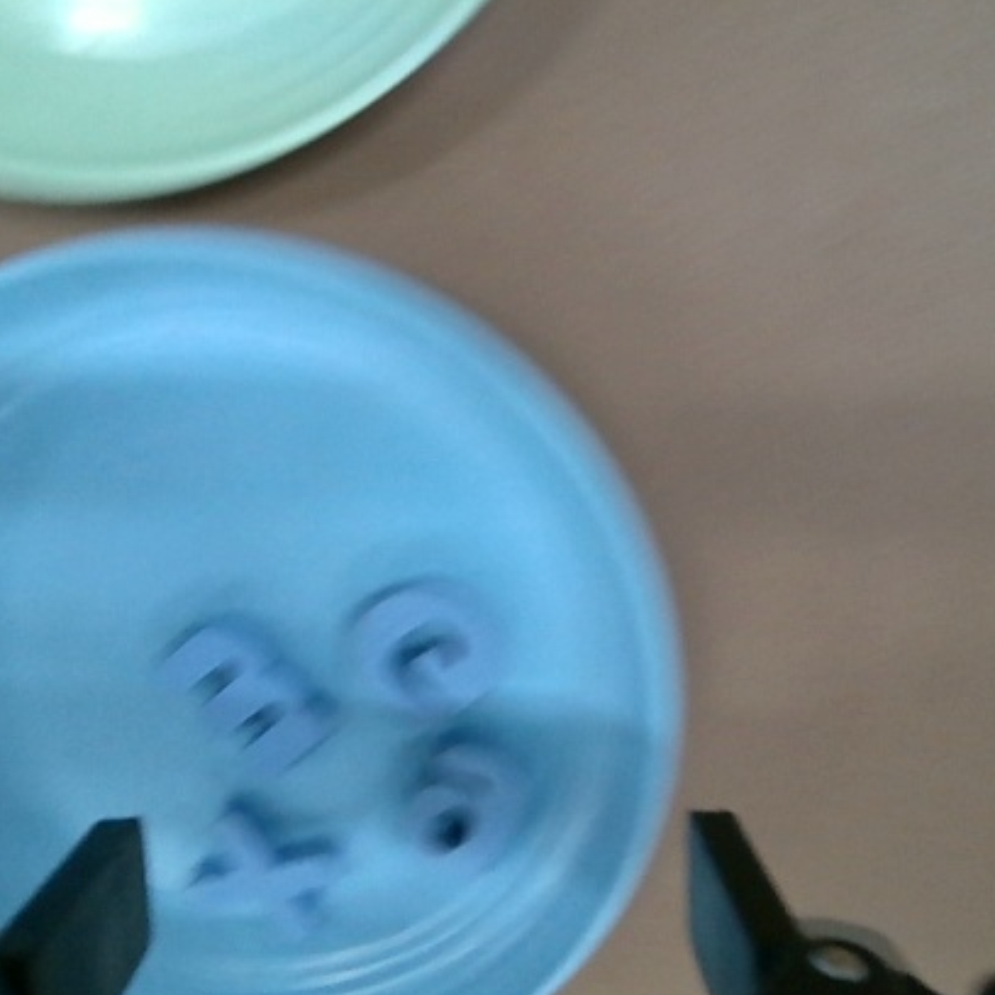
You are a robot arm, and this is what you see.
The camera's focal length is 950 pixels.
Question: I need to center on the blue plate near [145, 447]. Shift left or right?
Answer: Left.

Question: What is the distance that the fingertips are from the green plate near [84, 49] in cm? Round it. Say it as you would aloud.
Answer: Seventeen centimetres.

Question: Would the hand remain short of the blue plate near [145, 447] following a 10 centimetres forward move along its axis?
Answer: No.

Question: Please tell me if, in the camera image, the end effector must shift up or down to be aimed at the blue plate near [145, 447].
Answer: Up.

